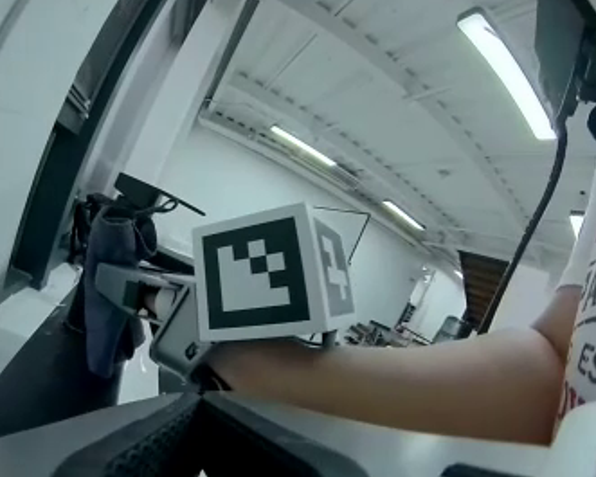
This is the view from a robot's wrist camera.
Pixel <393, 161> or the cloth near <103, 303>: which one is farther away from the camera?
pixel <393, 161>
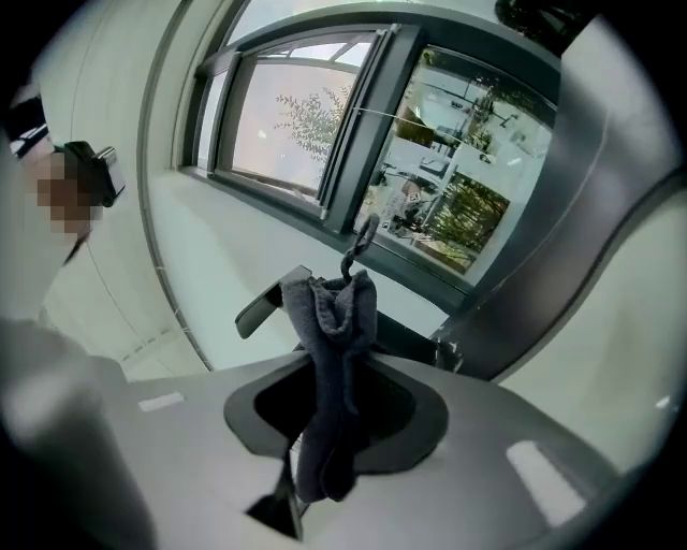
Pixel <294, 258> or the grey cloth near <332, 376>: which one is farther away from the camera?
pixel <294, 258>
